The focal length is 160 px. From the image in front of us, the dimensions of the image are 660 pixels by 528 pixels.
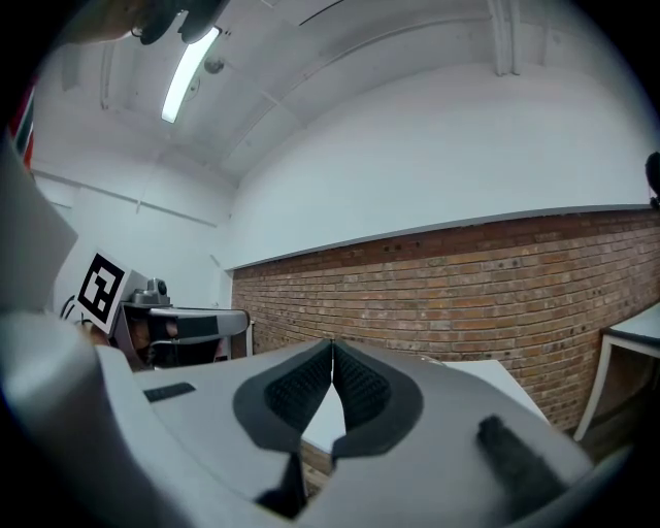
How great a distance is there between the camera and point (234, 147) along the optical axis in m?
1.874

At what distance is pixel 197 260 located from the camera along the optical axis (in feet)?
6.257

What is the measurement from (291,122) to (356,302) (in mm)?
2294

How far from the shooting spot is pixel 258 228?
168.6 cm

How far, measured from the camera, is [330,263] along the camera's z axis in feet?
3.949

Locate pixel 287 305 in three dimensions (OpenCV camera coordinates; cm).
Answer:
(-42.4, 39.4, 140.1)

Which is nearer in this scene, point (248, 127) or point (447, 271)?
point (447, 271)

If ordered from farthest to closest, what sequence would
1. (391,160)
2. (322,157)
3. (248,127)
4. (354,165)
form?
1. (248,127)
2. (322,157)
3. (354,165)
4. (391,160)

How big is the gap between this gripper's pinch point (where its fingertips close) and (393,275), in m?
0.893

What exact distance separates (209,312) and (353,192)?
107.7cm

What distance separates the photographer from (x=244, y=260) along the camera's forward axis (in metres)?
1.748

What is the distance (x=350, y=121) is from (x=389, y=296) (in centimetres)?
159.8

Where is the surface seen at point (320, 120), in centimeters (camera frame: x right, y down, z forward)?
(-14.8, -171.8, 147.1)

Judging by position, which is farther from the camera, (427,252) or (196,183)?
(196,183)

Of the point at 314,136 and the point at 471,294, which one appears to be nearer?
the point at 471,294

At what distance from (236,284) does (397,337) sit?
2252 mm

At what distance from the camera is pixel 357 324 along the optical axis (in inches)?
38.82

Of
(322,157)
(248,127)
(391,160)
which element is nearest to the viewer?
(391,160)

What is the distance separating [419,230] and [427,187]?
25.5 cm

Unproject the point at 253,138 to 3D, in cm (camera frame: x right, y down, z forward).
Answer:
(-116.0, -183.0, 177.2)

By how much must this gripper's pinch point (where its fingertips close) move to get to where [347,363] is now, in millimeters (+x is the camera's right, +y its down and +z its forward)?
(16, 11, -17)

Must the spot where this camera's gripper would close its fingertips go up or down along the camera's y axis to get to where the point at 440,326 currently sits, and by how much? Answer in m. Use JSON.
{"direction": "down", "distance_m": 0.285}

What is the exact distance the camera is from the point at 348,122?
1192 millimetres

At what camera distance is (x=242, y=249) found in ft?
6.057

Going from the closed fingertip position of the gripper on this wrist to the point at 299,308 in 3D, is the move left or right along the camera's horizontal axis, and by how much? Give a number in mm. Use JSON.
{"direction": "left", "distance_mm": 278}

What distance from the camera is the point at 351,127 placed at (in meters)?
1.155

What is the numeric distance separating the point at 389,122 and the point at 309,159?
811 mm
